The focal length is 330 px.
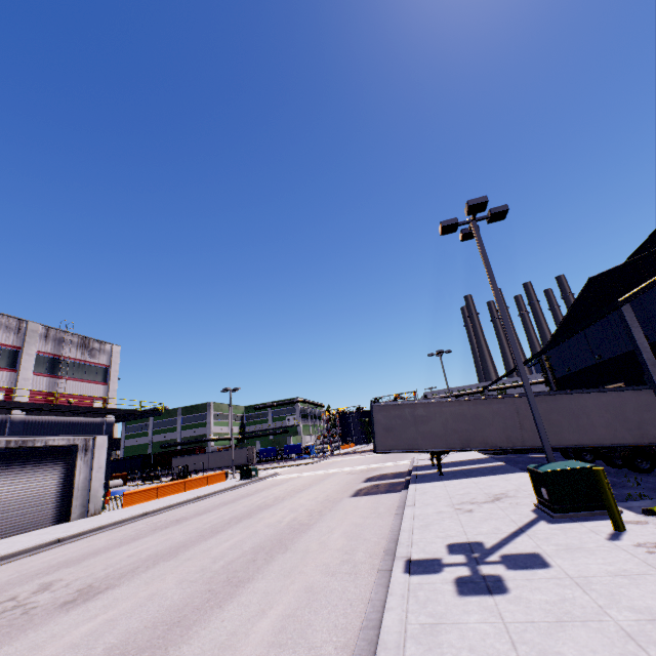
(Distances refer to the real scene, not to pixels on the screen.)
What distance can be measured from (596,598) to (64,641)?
28.7ft

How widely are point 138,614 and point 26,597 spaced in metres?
4.60

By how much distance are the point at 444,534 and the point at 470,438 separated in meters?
10.8

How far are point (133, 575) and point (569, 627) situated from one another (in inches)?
400

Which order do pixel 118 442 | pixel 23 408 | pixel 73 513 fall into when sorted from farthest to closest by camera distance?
pixel 118 442, pixel 23 408, pixel 73 513

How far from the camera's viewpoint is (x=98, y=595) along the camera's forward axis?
7910mm

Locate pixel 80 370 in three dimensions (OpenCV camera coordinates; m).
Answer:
(-23.03, 3.96, 30.52)

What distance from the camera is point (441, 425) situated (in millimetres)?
18109

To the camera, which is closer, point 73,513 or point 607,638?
point 607,638

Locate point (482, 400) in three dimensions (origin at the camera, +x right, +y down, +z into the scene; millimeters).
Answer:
(8436, 3952, 17938)

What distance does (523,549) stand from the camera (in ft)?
21.1

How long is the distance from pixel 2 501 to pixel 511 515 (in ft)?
76.9

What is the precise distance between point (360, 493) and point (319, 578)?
35.3ft

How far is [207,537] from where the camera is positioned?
39.9 feet

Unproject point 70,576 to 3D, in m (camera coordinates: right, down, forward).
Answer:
(-7.62, 7.35, 9.70)

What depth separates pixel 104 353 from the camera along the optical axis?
3316cm

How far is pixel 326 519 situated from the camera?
12.5m

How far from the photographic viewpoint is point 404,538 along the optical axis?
801cm

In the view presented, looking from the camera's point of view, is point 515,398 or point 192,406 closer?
point 515,398

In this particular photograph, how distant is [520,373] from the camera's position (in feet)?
34.9

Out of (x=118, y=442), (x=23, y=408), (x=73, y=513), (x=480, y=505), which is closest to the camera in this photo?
(x=480, y=505)

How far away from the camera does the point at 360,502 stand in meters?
14.7

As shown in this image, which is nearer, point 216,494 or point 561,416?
point 561,416
